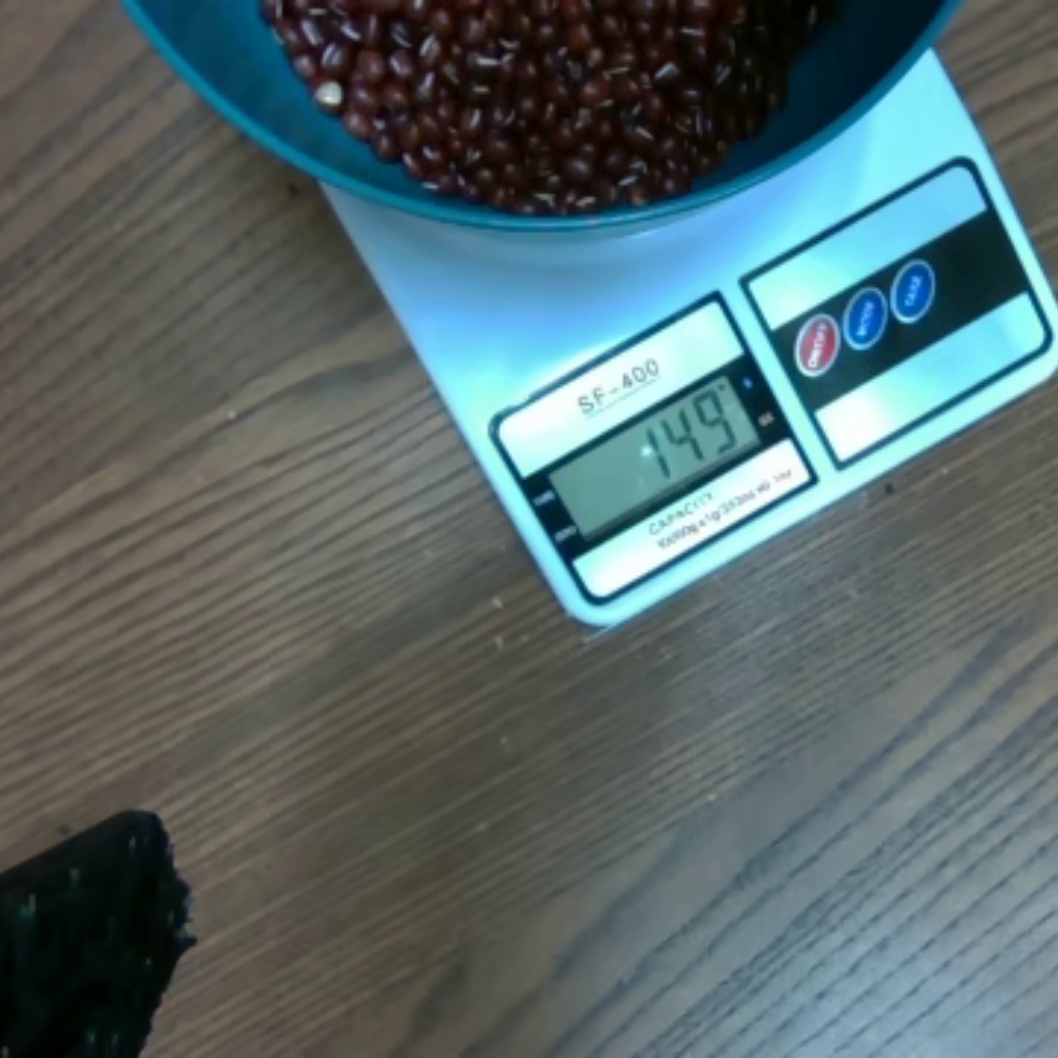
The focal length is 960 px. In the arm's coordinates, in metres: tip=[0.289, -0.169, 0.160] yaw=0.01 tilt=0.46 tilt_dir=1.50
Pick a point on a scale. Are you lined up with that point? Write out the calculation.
Scale: at (886, 163)
Going straight down, the gripper lands at: (620, 660)
Offset right in the image ≈ 0.065 m
Offset up in the image ≈ 0.128 m
Image right, in the arm's axes = (cos(yaw), sin(yaw)) = (cos(0.01), sin(0.01)) = (1.000, 0.010)
Image up, in the arm's axes = (-sin(yaw), cos(yaw)) = (-0.010, 1.000)
Move = offset right * image right + offset up * image up = 0.065 * (1.000, 0.010) + 0.128 * (-0.010, 1.000) = (0.064, 0.129) m
Target = tip + move = (0.289, -0.169) + (0.064, 0.129) = (0.353, -0.040) m
Length of the move = sqrt(0.064^2 + 0.129^2) = 0.144 m
Lined up (within 0.02 m)? 0.144 >= 0.02, so no
